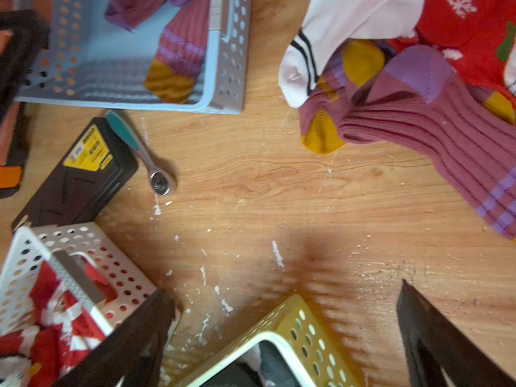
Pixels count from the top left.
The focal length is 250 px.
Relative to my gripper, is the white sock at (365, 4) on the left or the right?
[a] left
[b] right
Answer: b
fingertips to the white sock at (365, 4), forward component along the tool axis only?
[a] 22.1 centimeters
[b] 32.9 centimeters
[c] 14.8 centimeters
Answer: c
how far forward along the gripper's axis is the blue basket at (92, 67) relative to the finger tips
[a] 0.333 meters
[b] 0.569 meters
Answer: a
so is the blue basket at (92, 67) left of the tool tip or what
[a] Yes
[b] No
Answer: a
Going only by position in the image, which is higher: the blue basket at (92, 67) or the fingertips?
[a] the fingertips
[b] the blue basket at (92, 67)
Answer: b
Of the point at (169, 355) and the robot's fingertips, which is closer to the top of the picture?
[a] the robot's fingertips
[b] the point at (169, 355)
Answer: a
